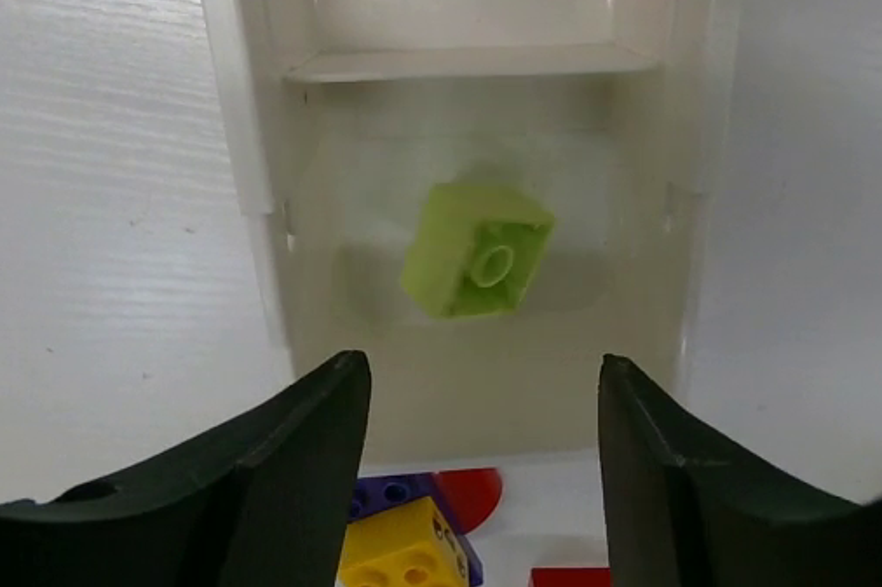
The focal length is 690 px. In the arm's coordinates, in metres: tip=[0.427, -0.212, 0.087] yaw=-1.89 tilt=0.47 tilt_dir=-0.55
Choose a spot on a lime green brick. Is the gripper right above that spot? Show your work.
Lime green brick: at (478, 246)
Going straight down, the gripper lands at: (457, 282)
Offset right in the picture ≈ 0.006 m
Offset up in the picture ≈ 0.011 m
Picture right, in the arm's axes = (cos(yaw), sin(yaw)) = (cos(-1.89), sin(-1.89)) = (-0.314, -0.949)
Picture up, in the arm's axes = (-sin(yaw), cos(yaw)) = (0.949, -0.314)
Move = offset right * picture right + offset up * picture up = 0.006 * (-0.314, -0.949) + 0.011 * (0.949, -0.314) = (0.009, -0.009) m
New position = tip + move = (0.427, -0.212) + (0.009, -0.009) = (0.436, -0.221) m
Length of the move = sqrt(0.009^2 + (-0.009)^2) = 0.013 m
Lined up (within 0.02 m)? 0.013 < 0.02, so yes
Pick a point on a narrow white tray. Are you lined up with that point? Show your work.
Narrow white tray: at (241, 131)
Going straight down, the gripper lands at: (457, 282)
Offset right in the picture ≈ -0.043 m
Offset up in the picture ≈ 0.050 m
Picture right, in the arm's axes = (cos(yaw), sin(yaw)) = (cos(-1.89), sin(-1.89)) = (-0.314, -0.949)
Picture up, in the arm's axes = (-sin(yaw), cos(yaw)) = (0.949, -0.314)
Move = offset right * picture right + offset up * picture up = -0.043 * (-0.314, -0.949) + 0.050 * (0.949, -0.314) = (0.061, 0.025) m
New position = tip + move = (0.427, -0.212) + (0.061, 0.025) = (0.488, -0.187) m
Length of the move = sqrt(0.061^2 + 0.025^2) = 0.066 m
Lined up (within 0.02 m)? 0.066 >= 0.02, so no
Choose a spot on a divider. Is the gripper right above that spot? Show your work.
Divider: at (466, 65)
Going straight down, the gripper lands at: (457, 282)
Offset right in the picture ≈ 0.004 m
Offset up in the picture ≈ 0.059 m
Picture right, in the arm's axes = (cos(yaw), sin(yaw)) = (cos(-1.89), sin(-1.89)) = (-0.314, -0.949)
Picture up, in the arm's axes = (-sin(yaw), cos(yaw)) = (0.949, -0.314)
Move = offset right * picture right + offset up * picture up = 0.004 * (-0.314, -0.949) + 0.059 * (0.949, -0.314) = (0.055, -0.022) m
New position = tip + move = (0.427, -0.212) + (0.055, -0.022) = (0.482, -0.234) m
Length of the move = sqrt(0.055^2 + (-0.022)^2) = 0.059 m
Lined up (within 0.02 m)? 0.059 >= 0.02, so no
